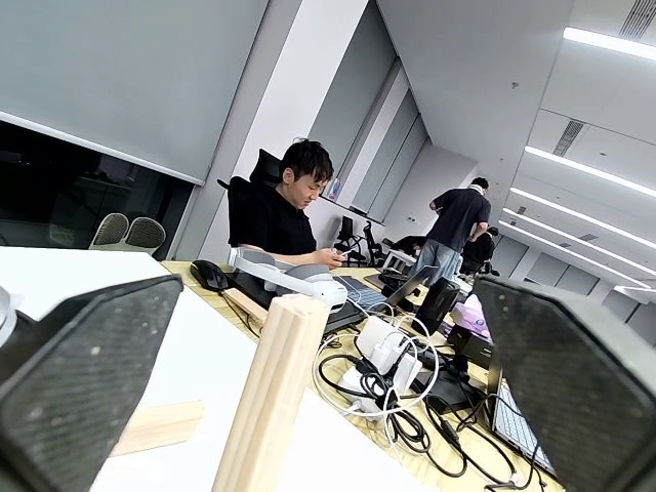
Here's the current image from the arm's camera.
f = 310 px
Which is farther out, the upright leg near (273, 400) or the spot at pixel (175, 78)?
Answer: the spot at pixel (175, 78)
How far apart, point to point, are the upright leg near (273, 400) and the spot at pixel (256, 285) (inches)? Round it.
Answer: 23 inches
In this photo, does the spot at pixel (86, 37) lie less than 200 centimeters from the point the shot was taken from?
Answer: yes
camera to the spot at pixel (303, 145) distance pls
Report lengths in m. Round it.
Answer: 1.18 meters
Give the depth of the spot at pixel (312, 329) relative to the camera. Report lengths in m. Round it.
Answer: 0.15 meters
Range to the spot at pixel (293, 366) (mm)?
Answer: 137 millimeters
